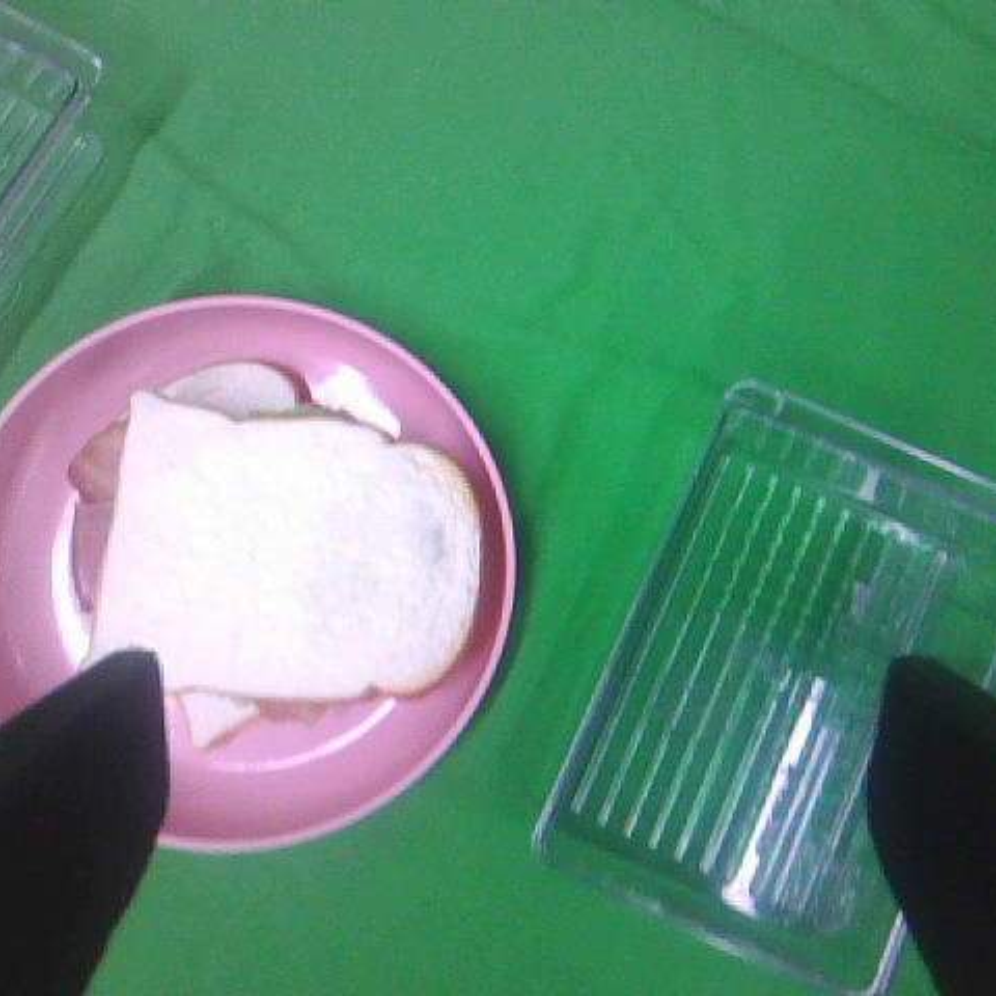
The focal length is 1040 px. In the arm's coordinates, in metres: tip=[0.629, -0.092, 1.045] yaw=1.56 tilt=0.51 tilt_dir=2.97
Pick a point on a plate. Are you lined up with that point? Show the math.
Plate: pixel (283, 783)
Spot straight below the gripper: (443, 648)
Offset right in the picture ≈ -0.058 m
Offset up in the picture ≈ -0.051 m
Picture right, in the arm's axes = (cos(yaw), sin(yaw)) = (cos(1.56), sin(1.56)) = (0.011, 1.000)
Picture up, in the arm's axes = (-sin(yaw), cos(yaw)) = (-1.000, 0.011)
Move = offset right × picture right + offset up × picture up = -0.058 × (0.011, 1.000) + (-0.051) × (-1.000, 0.011) = (0.050, -0.059) m
Target = tip + move = (0.629, -0.092) + (0.050, -0.059) = (0.679, -0.151) m
Distance to move = √(0.050² + (-0.059)²) = 0.077 m
Lined up (within 0.02 m)? 0.077 ≥ 0.02, so no
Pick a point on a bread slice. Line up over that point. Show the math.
Bread slice: pixel (291, 559)
Spot straight below the gripper: (443, 648)
Offset right in the picture ≈ -0.053 m
Offset up in the picture ≈ 0.031 m
Picture right, in the arm's axes = (cos(yaw), sin(yaw)) = (cos(1.56), sin(1.56)) = (0.011, 1.000)
Picture up, in the arm's axes = (-sin(yaw), cos(yaw)) = (-1.000, 0.011)
Move = offset right × picture right + offset up × picture up = -0.053 × (0.011, 1.000) + 0.031 × (-1.000, 0.011) = (-0.032, -0.053) m
Target = tip + move = (0.629, -0.092) + (-0.032, -0.053) = (0.597, -0.145) m
Distance to move = √((-0.032)² + (-0.053)²) = 0.062 m
Already lined up (within 0.02 m)? 0.062 ≥ 0.02, so no
